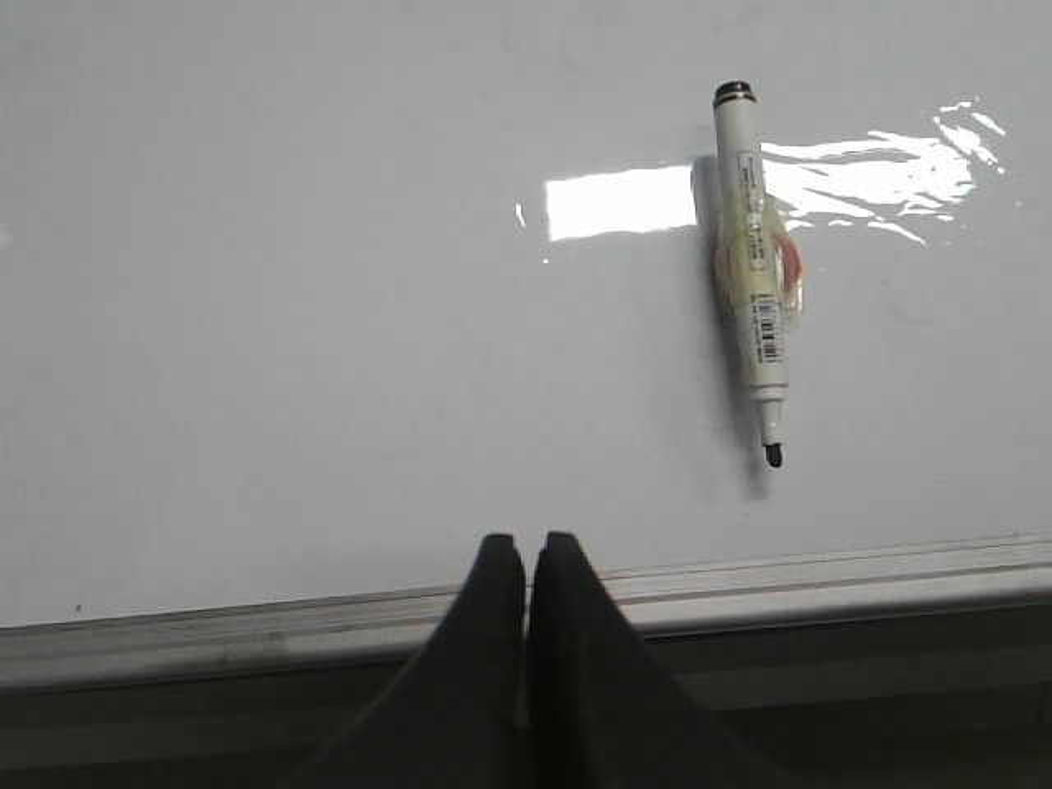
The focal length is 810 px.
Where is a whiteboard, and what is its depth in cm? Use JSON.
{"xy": [355, 299], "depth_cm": 30.4}
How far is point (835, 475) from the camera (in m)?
0.280
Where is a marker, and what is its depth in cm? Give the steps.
Pixel: (750, 267)
Opposite edges: (750, 87), (757, 409)
Apparent size = sqrt((757 - 750)**2 + (409 - 87)**2) = 322 px
Actual size ~ 11.8 cm
Depth = focal length * actual size / apparent size = 810 * 11.8 / 322 = 29.7 cm
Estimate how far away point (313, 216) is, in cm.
31.5
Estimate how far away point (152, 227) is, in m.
0.315
